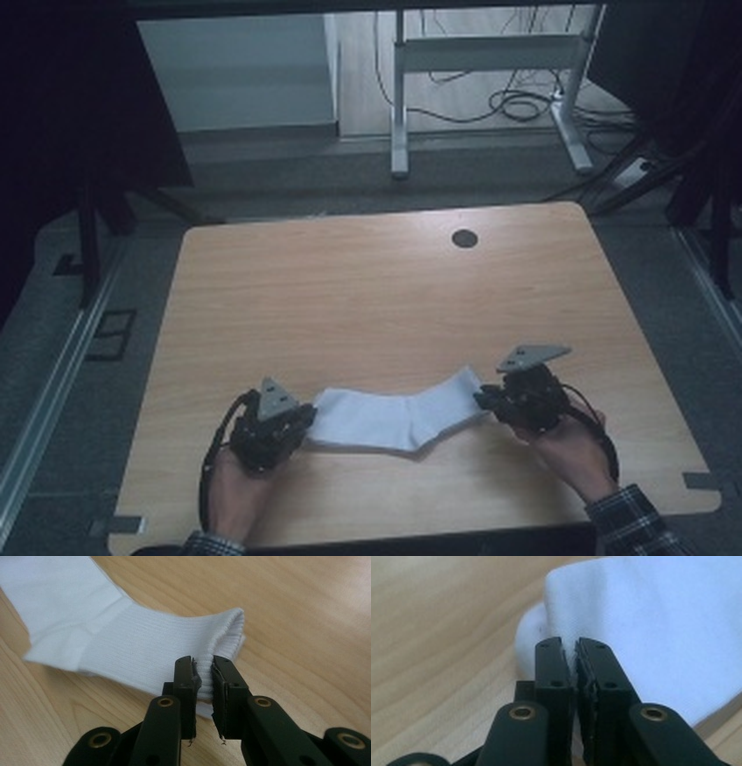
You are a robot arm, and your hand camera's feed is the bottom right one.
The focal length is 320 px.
what depth is the surface at [645, 725] at
Give it in centimetres. A rough figure will do. 7 cm.
Kindly provide the distance between the surface at [645, 725] and the sock at [714, 608]. Give it in centimetres. A rough figure will do. It's about 11 cm.
Give the depth of the sock at [714, 608] relative to the camera. Give it in centimetres. A rough figure will do. About 16 cm from the camera.
Tell me if the surface at [659, 734] is beyond 20 cm from the camera. Answer yes or no. no
what is distance of the surface at [739, 712] to the camera
Give it in centimetres. A rough figure will do. The depth is 14 cm.
Distance of the surface at [741, 746] from the lens, in centimetres? A rough figure will do. It's roughly 13 cm from the lens.
What distance is the surface at [703, 662] from the camera at, in centimetres? A rough figure will do. I'd say 14 cm.
what is distance between the surface at [688, 734] and the surface at [741, 746]
Give it in centimetres. A rough figure will do. My estimate is 9 cm.
